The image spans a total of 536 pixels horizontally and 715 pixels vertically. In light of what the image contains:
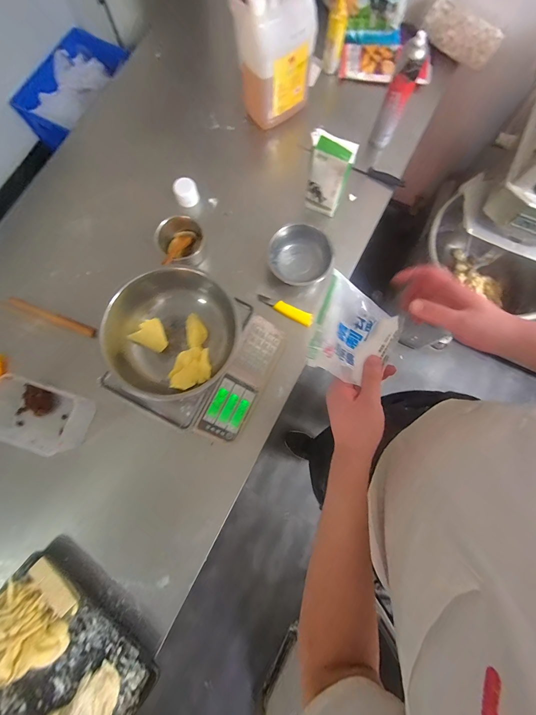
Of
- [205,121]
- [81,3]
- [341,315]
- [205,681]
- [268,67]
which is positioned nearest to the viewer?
[341,315]

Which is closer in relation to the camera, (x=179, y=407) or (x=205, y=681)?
(x=179, y=407)

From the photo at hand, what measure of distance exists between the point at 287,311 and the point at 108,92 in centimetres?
89.6

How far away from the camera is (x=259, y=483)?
1.560 m

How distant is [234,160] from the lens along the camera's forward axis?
989mm

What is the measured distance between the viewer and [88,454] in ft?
2.558

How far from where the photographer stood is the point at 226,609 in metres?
1.451

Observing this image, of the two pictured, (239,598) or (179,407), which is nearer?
(179,407)

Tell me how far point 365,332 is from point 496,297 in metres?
1.146

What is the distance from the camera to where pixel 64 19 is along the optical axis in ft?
5.545

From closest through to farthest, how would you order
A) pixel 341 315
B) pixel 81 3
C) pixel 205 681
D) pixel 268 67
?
pixel 341 315, pixel 268 67, pixel 205 681, pixel 81 3

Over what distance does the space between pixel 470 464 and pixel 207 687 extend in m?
1.842

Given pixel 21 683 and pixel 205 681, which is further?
pixel 205 681

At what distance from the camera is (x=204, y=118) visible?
1.004m

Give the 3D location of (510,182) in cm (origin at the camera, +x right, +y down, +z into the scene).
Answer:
(68.7, -49.4, 82.8)

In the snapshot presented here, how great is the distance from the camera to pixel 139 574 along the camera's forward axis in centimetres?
71.2

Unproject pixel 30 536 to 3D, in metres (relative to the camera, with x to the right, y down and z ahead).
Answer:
(-0.598, 0.450, 0.736)

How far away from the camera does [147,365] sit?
2.204 feet

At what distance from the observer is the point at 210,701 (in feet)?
4.443

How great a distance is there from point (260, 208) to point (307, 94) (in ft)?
1.425

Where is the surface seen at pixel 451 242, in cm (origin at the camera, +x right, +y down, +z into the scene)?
(82.4, -51.5, 131.3)

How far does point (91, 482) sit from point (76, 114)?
2015mm

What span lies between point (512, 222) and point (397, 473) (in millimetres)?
938
